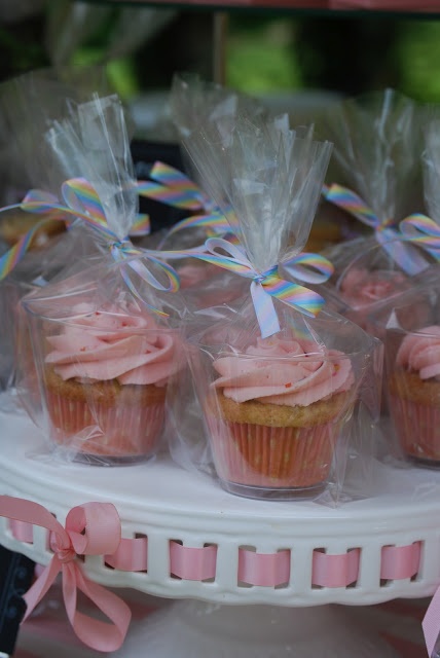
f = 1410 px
Relative to the camera, the pink frosting swirl at 284,372 sits at a depth of 68.4 centimeters.
The straight-line distance between the cupcake at 278,415 and the ribbon loop at 263,284 is 6.9 centimeters.
In camera coordinates, the spot at 357,162 has a depth of 89.7 centimeters.
Taking depth into account, the cupcake liner at 272,453 and the cellophane wrapper at 289,357 are 5.2 centimeters apart.
Relative to the camera, the cellophane wrapper at 289,357 sits at a depth of 68.4 centimeters.
As far as I can tell, the cupcake liner at 272,453 is 70.2 centimeters from the camera.
The z-distance from the camera to the cupcake at 278,415 is 69.2 centimeters.
